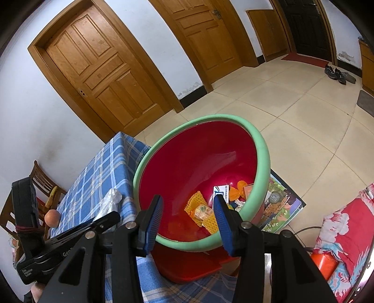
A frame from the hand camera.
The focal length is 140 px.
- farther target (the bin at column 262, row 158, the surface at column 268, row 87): surface at column 268, row 87
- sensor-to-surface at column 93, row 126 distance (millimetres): 1298
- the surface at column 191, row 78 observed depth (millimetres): 1420
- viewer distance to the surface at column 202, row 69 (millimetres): 1391
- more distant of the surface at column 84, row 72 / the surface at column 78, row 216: surface at column 84, row 72
